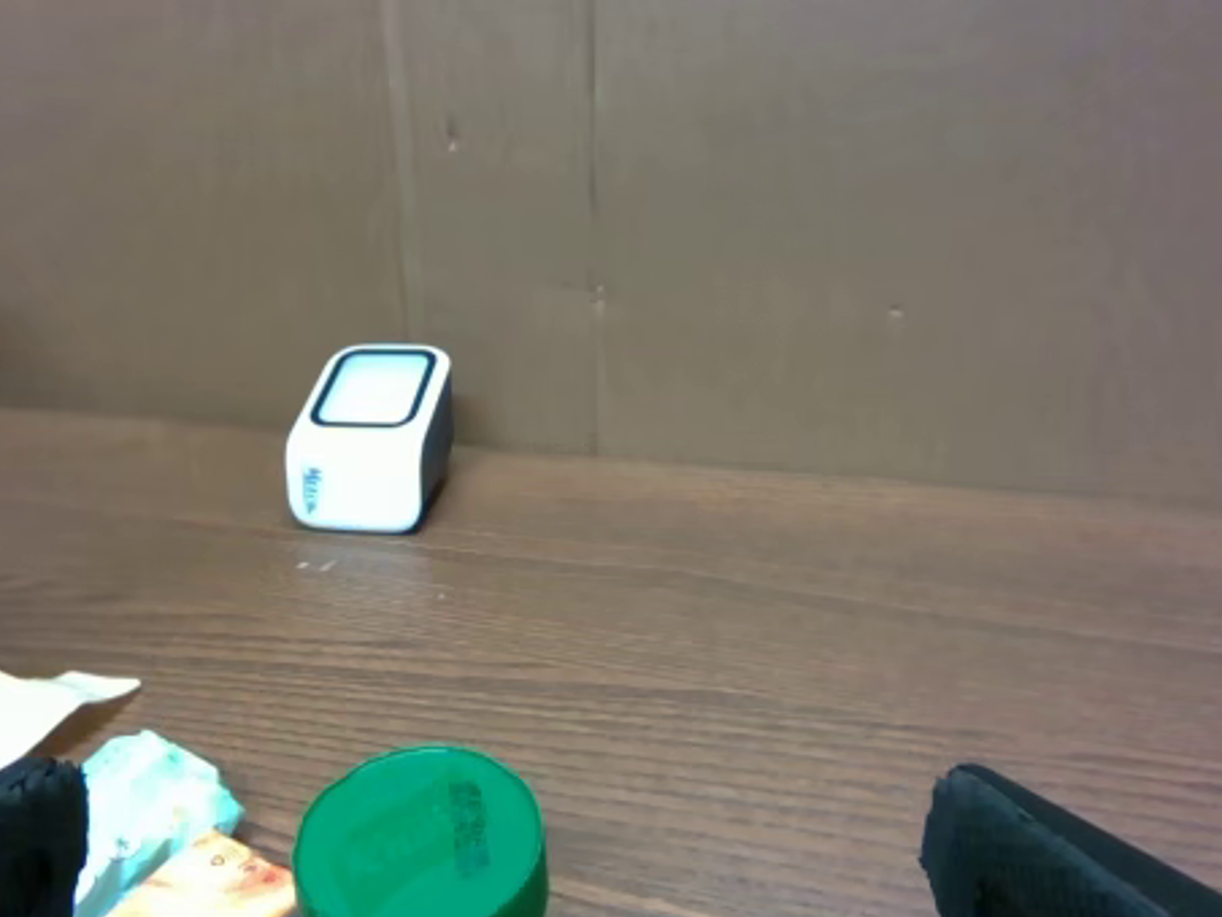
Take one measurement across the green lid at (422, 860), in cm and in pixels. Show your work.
Physical size ≈ 6.4 cm
Endpoints: (293, 860), (544, 860)
Apparent size = 544 - 293 = 251 px
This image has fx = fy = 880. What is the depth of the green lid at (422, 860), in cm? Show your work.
Distance = focal length · physical size / apparent size = 880 · 6.4 / 251 = 22.4 cm
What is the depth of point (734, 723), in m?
0.38
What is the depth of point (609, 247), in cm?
59.6
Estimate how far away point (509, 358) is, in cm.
65.7
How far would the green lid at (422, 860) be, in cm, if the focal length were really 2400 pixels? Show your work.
Distance = focal length · physical size / apparent size = 2400 · 6.4 / 251 = 61.2 cm
